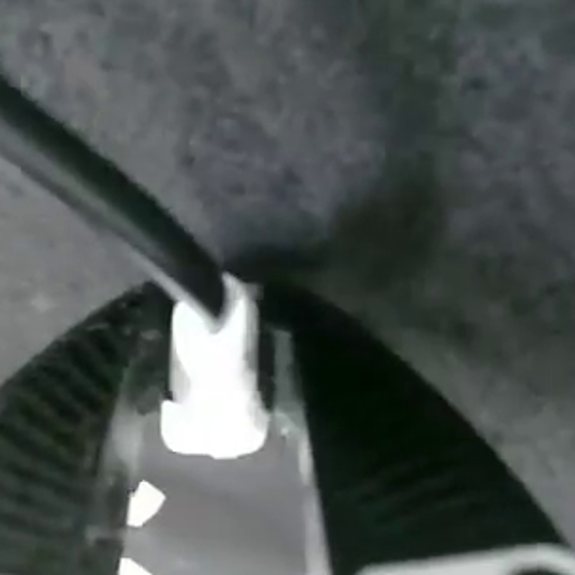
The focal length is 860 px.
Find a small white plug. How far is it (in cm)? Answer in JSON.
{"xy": [215, 393], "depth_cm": 11.9}
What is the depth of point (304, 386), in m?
0.110
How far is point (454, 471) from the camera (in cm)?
9.4
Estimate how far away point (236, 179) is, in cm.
10.9
